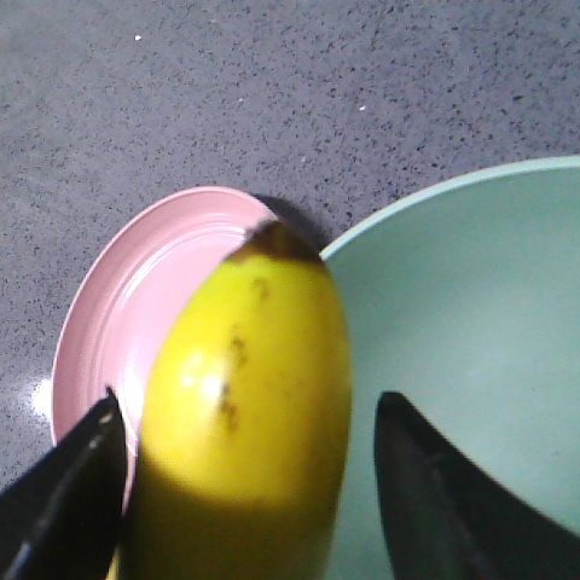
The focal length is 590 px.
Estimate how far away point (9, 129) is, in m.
0.637
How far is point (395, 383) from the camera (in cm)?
23.2
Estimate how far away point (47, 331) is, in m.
0.454
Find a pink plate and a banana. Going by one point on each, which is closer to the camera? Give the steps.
Pink plate: at (156, 262), depth ≈ 38.8 cm
Banana: at (247, 417), depth ≈ 9.1 cm
Depths: 9.1 < 38.8
Answer: banana
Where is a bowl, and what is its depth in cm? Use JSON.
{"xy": [483, 284], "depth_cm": 20.4}
